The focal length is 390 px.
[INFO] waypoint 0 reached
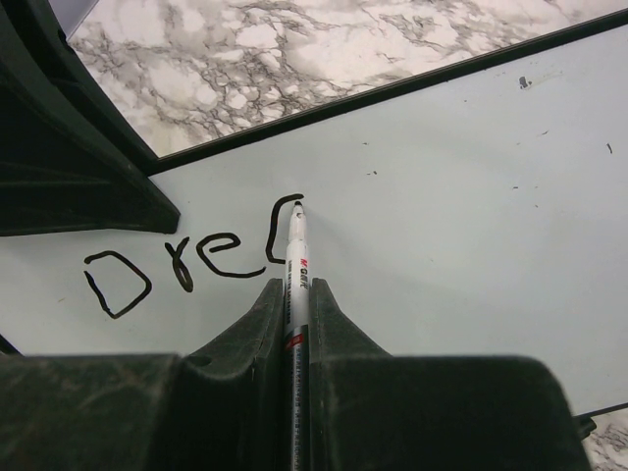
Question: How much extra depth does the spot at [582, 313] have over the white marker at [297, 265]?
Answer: 9.6 centimetres

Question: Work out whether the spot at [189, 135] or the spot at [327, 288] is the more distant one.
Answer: the spot at [189, 135]

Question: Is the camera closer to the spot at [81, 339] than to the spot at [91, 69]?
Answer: yes

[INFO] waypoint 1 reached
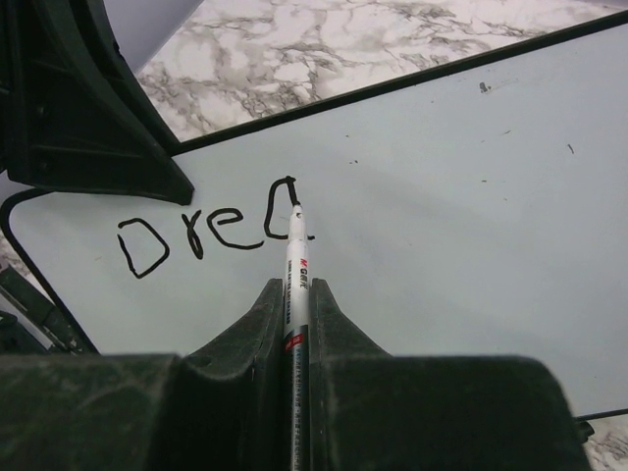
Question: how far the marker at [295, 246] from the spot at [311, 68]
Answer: 48.0 centimetres

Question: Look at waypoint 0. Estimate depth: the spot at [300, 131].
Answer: 16.8 centimetres

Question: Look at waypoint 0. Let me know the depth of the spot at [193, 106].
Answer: 47.8 centimetres

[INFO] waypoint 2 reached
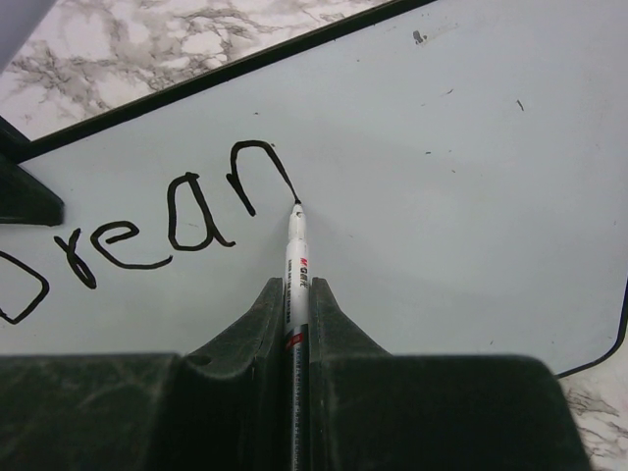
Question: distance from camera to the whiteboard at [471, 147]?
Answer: 19.2 centimetres

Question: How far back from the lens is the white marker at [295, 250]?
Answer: 15.6 centimetres

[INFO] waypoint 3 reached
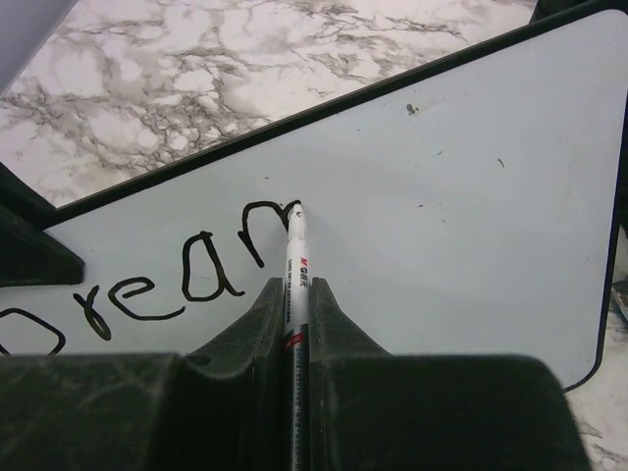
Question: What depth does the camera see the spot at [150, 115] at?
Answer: 50.4 centimetres

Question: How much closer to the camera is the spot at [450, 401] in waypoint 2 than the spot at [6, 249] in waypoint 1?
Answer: 51.8 centimetres

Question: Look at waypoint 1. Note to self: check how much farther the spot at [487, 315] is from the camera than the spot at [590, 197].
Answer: 4.0 centimetres

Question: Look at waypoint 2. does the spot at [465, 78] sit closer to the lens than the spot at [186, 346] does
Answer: yes

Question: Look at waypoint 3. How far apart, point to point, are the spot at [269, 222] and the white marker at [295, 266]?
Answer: 4.7 centimetres

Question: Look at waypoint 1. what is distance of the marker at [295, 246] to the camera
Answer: 15.9 centimetres

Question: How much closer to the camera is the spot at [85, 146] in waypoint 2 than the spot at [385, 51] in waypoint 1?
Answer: 39.2 centimetres

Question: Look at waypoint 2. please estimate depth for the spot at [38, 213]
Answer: 16.0 centimetres

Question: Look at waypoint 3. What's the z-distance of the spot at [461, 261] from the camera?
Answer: 23.1 centimetres

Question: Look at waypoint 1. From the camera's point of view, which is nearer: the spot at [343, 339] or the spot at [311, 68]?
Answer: the spot at [343, 339]

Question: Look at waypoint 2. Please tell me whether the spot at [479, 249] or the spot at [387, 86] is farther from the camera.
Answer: the spot at [479, 249]

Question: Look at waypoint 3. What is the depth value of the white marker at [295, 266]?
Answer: 14.8 centimetres

